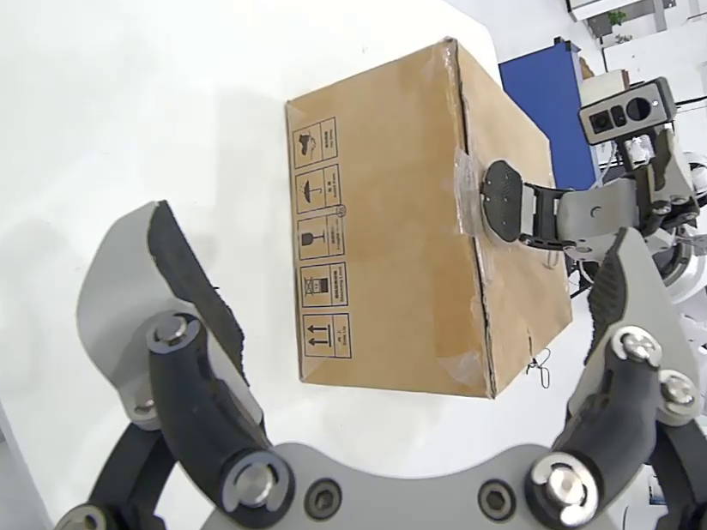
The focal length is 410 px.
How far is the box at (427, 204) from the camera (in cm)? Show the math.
Actual span ≈ 24.1 cm
Edge pixels: (420, 48), (437, 394)
Apparent span = √((437 − 420)² + (394 − 48)²) = 346 px
Distance = focal length × actual span ÷ apparent span = 410 × 24.1 ÷ 346 = 28.6 cm
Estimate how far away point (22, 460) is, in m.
0.171
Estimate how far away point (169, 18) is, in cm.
27.0
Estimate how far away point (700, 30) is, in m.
5.973
